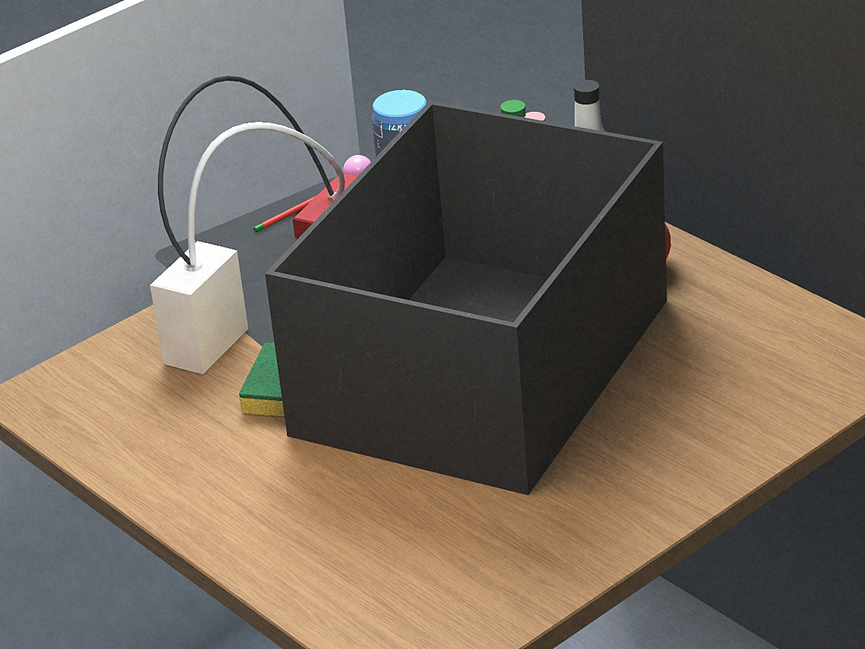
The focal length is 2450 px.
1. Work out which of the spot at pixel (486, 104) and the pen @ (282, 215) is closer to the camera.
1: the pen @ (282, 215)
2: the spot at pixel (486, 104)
1
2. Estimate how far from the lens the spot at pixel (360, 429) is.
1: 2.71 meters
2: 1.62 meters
1
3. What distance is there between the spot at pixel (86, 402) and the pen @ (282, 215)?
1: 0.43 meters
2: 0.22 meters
1
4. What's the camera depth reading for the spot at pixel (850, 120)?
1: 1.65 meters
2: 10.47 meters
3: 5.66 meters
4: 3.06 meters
4
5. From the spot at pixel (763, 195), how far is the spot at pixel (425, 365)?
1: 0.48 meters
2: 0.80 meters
2
